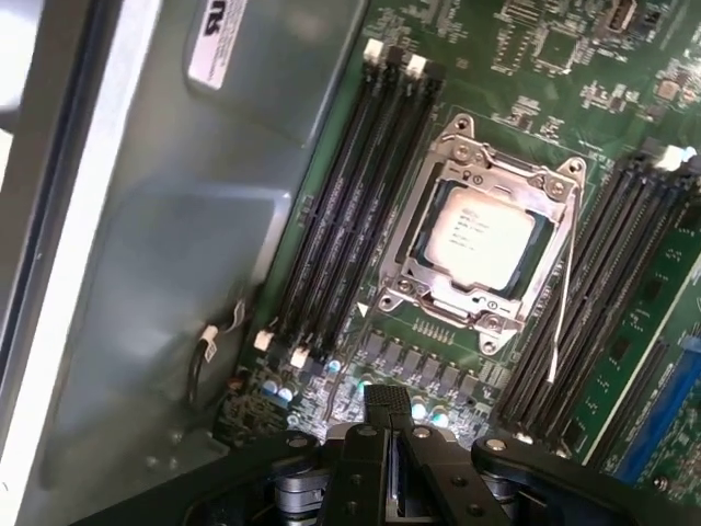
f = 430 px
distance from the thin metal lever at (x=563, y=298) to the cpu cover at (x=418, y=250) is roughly 7 cm
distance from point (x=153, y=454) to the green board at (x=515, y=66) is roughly 23 cm
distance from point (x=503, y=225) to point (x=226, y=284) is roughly 13 cm
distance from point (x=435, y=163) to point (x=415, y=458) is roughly 14 cm
